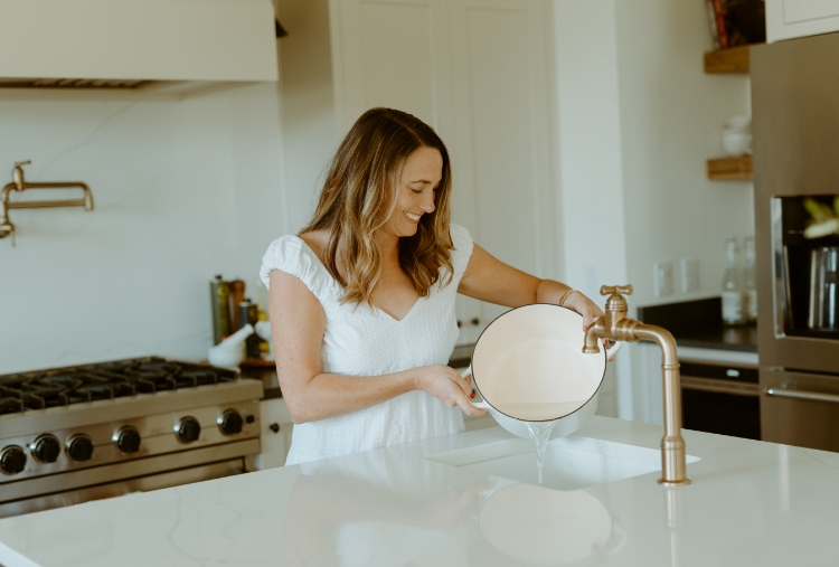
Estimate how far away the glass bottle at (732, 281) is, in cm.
351.0
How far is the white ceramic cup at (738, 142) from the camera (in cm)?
348.0
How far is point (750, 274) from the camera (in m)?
3.543
